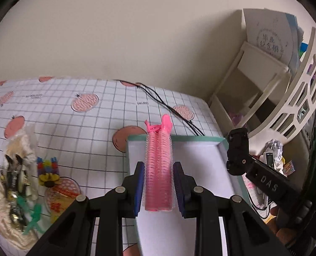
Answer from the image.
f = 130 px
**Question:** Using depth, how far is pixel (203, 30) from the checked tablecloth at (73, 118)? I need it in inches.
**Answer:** About 17.8 in, straight-line.

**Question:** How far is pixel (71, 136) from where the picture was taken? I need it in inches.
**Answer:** Maybe 8.0 in.

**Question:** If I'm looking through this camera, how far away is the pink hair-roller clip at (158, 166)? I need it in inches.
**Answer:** Its depth is about 4.3 in.

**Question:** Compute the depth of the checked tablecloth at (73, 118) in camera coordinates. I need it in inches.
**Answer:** It's roughly 9.0 in from the lens.

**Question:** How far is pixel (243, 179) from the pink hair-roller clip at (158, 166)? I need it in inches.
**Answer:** It comes to 12.1 in.

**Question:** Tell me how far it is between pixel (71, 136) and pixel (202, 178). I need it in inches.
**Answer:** Looks like 10.4 in.

